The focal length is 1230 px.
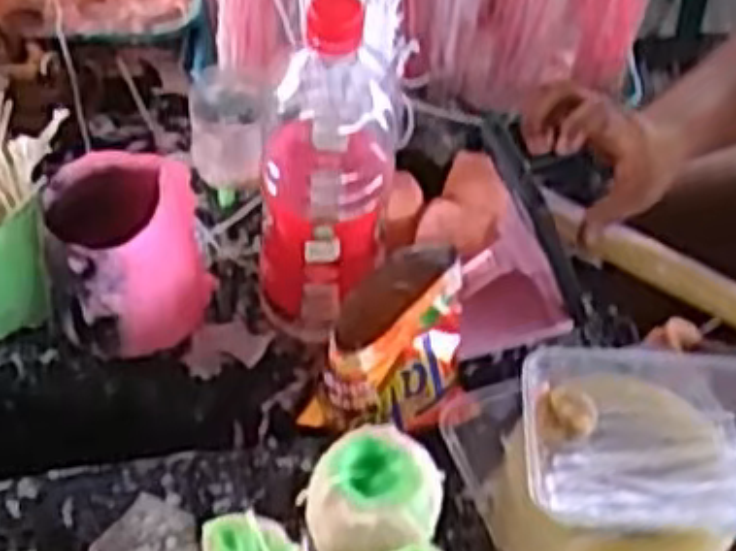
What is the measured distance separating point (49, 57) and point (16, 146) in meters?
0.208

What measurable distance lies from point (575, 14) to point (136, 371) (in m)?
0.451

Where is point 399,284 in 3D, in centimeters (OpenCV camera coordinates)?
(1.9, 0.5, 74.1)

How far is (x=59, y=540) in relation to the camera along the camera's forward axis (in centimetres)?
70.3

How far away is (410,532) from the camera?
2.133 feet

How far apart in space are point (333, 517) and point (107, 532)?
14.6 centimetres

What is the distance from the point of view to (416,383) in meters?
0.748

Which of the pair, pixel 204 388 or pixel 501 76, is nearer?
pixel 204 388

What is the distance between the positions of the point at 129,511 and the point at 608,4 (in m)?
0.479

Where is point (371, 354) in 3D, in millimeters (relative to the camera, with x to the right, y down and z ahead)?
(2, 44, 689)

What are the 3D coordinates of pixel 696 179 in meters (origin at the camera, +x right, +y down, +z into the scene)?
(0.296, -0.087, 1.113)

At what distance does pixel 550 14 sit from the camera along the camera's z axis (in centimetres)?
87.5

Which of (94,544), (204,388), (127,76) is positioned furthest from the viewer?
(127,76)

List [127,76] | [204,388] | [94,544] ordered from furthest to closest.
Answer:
1. [127,76]
2. [204,388]
3. [94,544]

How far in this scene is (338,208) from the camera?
0.704 m

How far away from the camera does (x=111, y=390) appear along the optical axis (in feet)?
2.567

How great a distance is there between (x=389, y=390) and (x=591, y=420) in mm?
121

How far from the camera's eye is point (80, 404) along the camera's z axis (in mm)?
779

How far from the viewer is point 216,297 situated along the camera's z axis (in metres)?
0.821

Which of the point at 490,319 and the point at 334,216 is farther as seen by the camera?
the point at 490,319

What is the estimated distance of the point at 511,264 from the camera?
0.784 m

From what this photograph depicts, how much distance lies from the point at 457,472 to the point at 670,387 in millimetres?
137

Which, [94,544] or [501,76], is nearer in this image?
[94,544]
